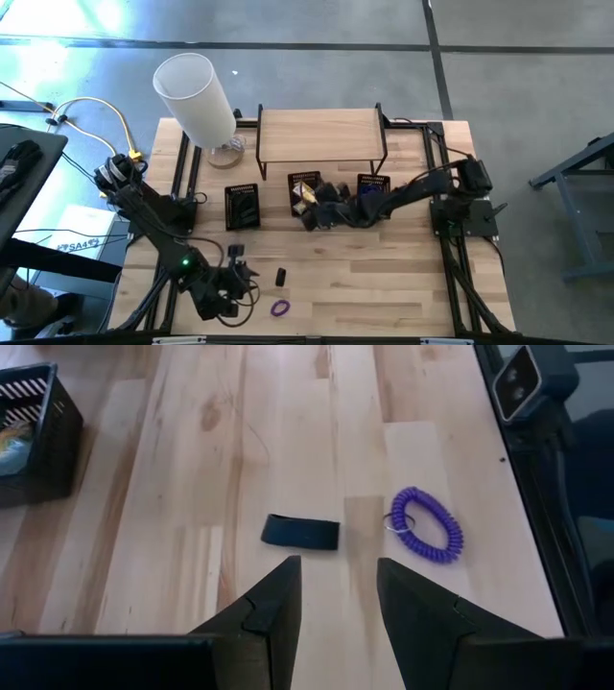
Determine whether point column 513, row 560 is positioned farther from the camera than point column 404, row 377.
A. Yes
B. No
B.
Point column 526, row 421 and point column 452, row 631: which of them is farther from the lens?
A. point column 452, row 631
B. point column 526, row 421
B.
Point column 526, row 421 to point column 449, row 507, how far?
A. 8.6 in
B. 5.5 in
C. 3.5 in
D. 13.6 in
C.
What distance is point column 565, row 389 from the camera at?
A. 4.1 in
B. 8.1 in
B.
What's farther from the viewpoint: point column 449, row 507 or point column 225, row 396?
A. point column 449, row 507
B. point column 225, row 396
B.
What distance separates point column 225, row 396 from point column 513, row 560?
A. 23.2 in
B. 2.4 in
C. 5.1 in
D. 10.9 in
D.
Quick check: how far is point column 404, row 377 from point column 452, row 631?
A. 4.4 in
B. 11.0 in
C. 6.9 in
B.
